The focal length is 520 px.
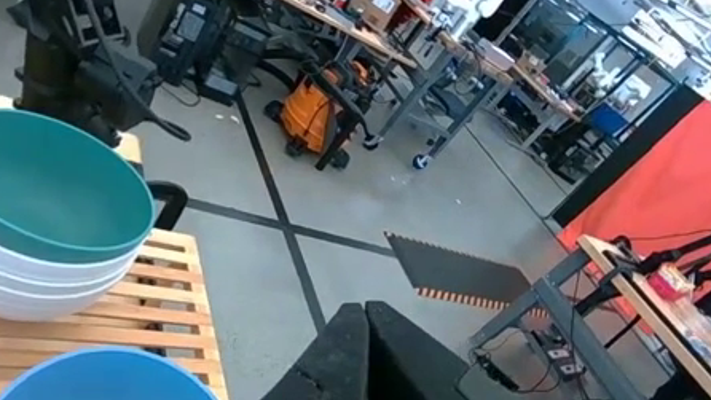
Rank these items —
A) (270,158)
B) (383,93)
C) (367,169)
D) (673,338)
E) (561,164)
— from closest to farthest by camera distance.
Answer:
(673,338) < (270,158) < (367,169) < (383,93) < (561,164)

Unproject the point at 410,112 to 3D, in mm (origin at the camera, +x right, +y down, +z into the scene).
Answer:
(437, -709, 4320)

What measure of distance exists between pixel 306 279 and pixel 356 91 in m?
1.33

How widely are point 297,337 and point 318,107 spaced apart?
1523 millimetres

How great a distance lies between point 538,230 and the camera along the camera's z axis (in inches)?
195.26

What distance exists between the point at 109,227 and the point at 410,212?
3.21 meters

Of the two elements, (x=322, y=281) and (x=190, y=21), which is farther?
(x=190, y=21)

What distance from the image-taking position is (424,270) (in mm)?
3092

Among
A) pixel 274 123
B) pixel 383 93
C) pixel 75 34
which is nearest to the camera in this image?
pixel 75 34

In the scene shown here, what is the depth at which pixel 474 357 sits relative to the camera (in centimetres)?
268.4

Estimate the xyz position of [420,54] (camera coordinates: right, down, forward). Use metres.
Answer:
(0.446, -1.021, 3.771)

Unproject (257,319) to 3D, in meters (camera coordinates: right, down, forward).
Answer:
(-0.385, 0.468, 1.970)

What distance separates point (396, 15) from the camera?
3.79 m

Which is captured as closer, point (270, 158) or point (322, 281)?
point (322, 281)

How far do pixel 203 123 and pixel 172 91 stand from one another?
28.5cm

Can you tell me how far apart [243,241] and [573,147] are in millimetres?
5076

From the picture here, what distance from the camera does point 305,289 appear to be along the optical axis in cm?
229.6

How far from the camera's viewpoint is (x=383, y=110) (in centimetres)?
443.2

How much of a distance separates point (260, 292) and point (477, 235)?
2302mm

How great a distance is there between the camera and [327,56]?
3.60 metres

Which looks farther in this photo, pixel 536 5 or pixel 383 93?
pixel 536 5

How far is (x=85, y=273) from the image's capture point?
331mm

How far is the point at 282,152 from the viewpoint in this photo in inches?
123.41
